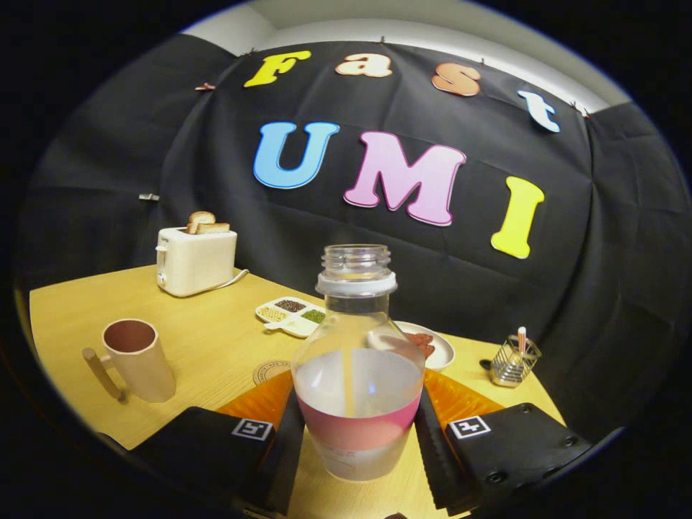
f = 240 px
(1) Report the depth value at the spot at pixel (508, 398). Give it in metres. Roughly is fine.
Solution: 0.28
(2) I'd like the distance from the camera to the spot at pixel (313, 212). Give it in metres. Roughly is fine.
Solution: 0.74
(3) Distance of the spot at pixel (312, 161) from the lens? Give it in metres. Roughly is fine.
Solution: 0.72
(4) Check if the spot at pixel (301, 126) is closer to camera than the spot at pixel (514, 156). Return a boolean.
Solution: false
